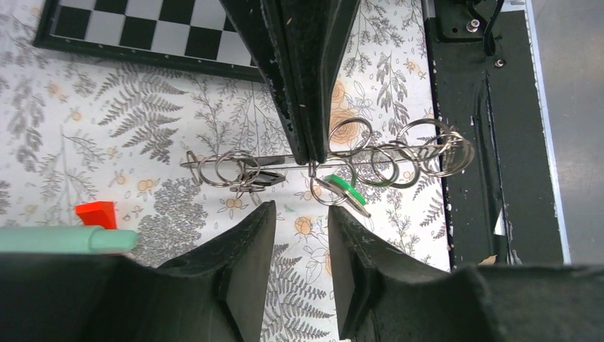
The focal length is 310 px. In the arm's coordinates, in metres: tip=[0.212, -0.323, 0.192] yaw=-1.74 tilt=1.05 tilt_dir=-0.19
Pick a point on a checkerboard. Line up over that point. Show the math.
Checkerboard: pixel (170, 28)
Going straight down, the gripper lands at: (296, 222)
Error right in the picture ≈ -0.137 m
Error up in the picture ≈ 0.205 m
Picture right, in the arm's axes = (cos(yaw), sin(yaw)) = (cos(-1.74), sin(-1.74)) = (-0.168, -0.986)
Picture up, in the arm's axes = (-sin(yaw), cos(yaw)) = (0.986, -0.168)
Move = error right × picture right + error up × picture up = -0.137 × (-0.168, -0.986) + 0.205 × (0.986, -0.168) = (0.225, 0.101) m
Goal = tip + move = (0.212, -0.323) + (0.225, 0.101) = (0.437, -0.222) m
Distance to move = √(0.225² + 0.101²) = 0.247 m
Lined up before the move (within 0.02 m)? 0.247 ≥ 0.02, so no
